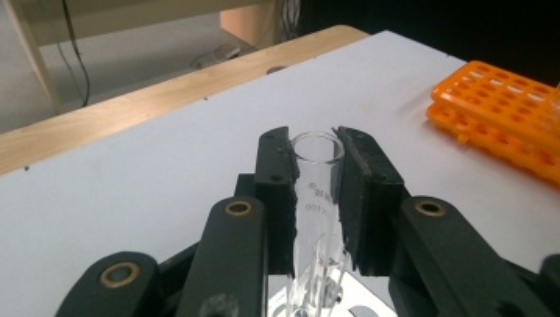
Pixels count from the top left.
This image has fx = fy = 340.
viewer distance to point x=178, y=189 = 12.1 inches.
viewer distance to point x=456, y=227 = 2.7 inches.
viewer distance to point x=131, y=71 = 68.8 inches.
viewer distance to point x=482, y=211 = 12.2 inches.
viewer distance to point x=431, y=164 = 13.9 inches.
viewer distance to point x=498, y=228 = 11.6 inches.
